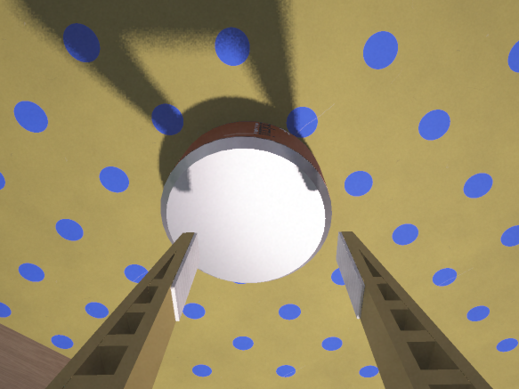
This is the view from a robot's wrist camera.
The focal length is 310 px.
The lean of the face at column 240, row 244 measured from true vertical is 90°.
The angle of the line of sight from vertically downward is 28°.
